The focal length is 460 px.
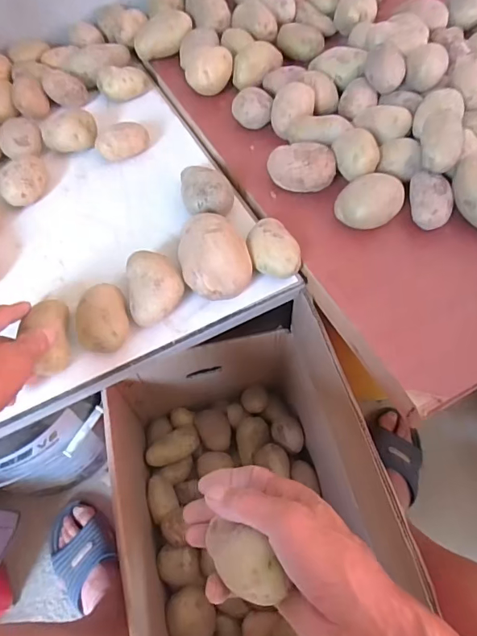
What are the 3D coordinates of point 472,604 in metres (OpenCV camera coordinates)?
(0.224, 0.275, 0.436)

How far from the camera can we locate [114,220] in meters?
0.577

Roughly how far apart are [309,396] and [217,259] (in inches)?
10.76

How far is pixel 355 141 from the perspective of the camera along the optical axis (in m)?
0.515

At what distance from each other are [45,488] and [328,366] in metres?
0.507

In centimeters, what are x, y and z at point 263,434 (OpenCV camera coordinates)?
(4.0, 19.0, 74.2)

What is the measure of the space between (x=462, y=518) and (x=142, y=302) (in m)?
0.706

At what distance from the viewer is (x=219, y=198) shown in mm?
520

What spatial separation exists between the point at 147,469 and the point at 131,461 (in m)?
0.097

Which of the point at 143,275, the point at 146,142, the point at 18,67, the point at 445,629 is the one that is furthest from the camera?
the point at 18,67

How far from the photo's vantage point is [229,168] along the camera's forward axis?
59.4 cm

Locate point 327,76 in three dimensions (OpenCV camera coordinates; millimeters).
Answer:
(120, -327, 615)

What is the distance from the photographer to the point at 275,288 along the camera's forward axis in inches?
19.67

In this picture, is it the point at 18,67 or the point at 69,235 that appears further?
the point at 18,67

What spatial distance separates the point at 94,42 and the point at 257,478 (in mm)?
684

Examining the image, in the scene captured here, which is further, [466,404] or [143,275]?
[466,404]

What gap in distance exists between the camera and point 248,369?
727 mm

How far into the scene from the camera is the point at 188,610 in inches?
24.14

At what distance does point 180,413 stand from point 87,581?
0.910ft

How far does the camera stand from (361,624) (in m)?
0.257

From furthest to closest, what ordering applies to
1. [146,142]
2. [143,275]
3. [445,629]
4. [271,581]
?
[146,142], [143,275], [271,581], [445,629]

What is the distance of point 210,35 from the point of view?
67.2cm

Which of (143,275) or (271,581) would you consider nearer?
(271,581)
